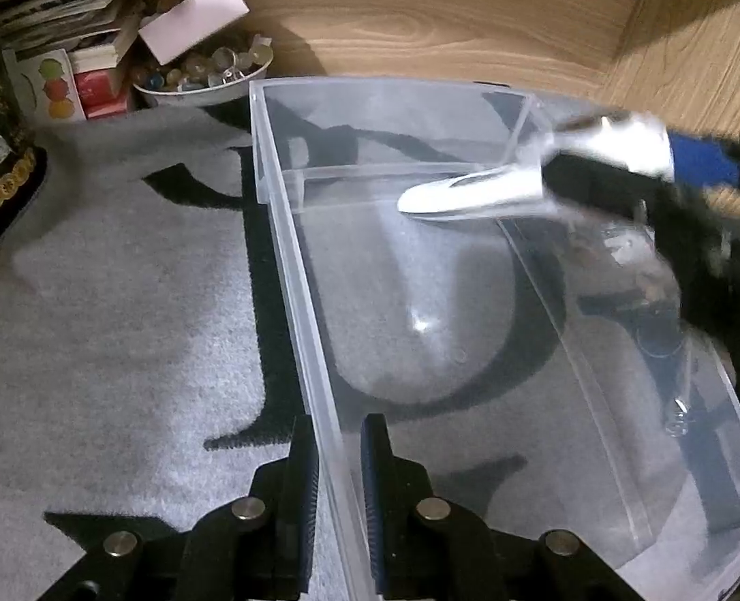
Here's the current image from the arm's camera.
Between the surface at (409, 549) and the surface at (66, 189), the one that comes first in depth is the surface at (409, 549).
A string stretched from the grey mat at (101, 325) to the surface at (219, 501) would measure 10 centimeters.
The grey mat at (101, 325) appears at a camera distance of 17 centimeters.
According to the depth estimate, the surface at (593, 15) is 34 centimeters from the camera.
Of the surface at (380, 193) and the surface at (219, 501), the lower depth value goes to the surface at (219, 501).
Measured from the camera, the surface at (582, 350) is 20 centimeters away.
